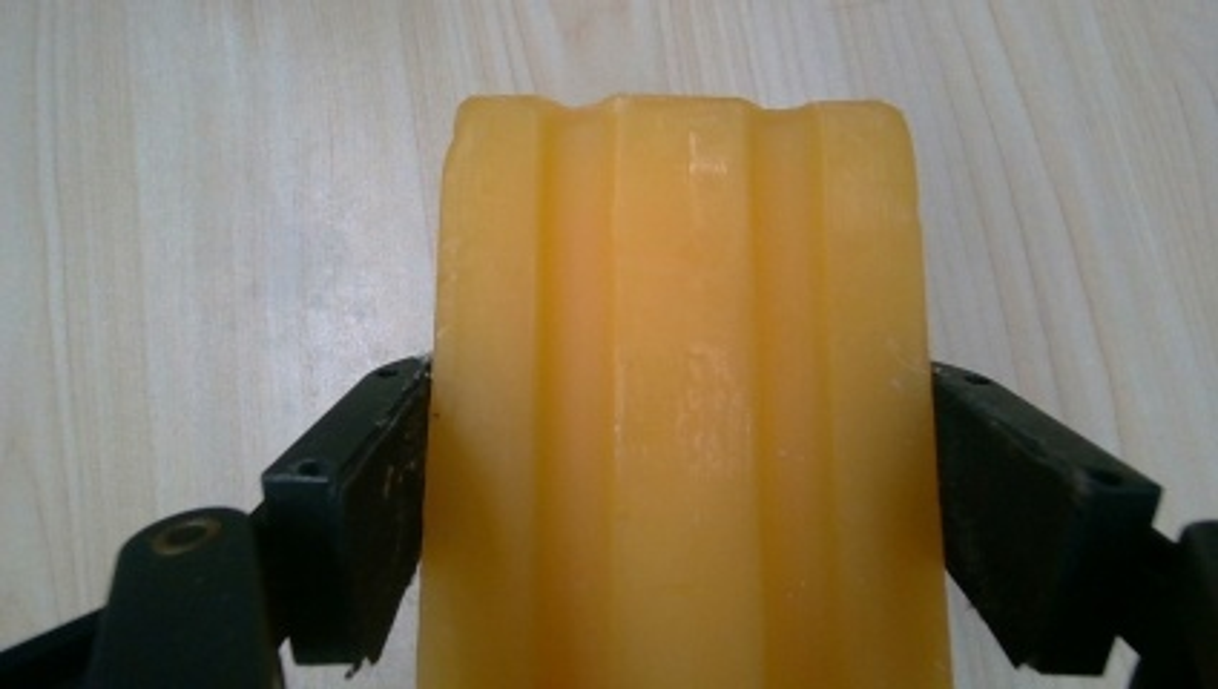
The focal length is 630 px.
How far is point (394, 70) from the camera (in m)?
0.187
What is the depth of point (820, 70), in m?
0.185
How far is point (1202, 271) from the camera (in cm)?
17.8
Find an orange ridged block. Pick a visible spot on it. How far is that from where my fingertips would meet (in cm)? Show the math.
Where the fingertips would meet: at (657, 380), depth ≈ 11.2 cm
Orange ridged block: at (682, 535), depth ≈ 7.5 cm
Forward = object depth − fingertip depth = 7.5 − 11.2 = -3.7 cm
Right of the fingertips ≈ 0.0 cm
Down from the fingertips ≈ 1.6 cm
Total distance = √(forward² + right² + down²) = √((-3.7)² + 0.0² + 1.6²) = 4.0 cm
